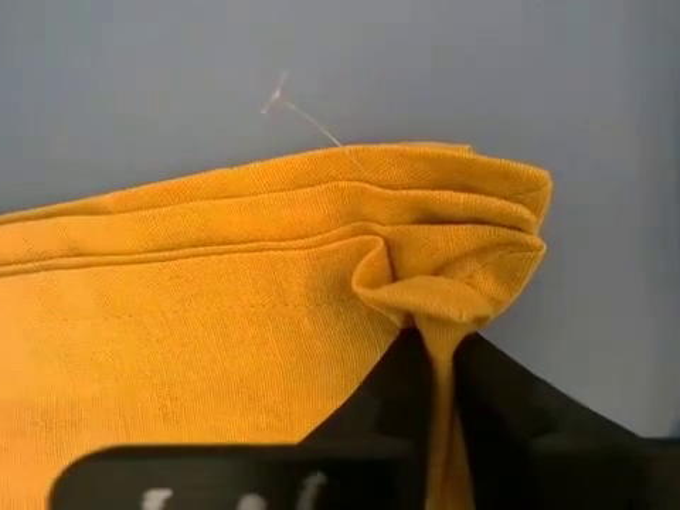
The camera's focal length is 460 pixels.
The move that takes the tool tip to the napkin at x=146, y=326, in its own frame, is 69mm to the left, 2mm up and 3mm forward.
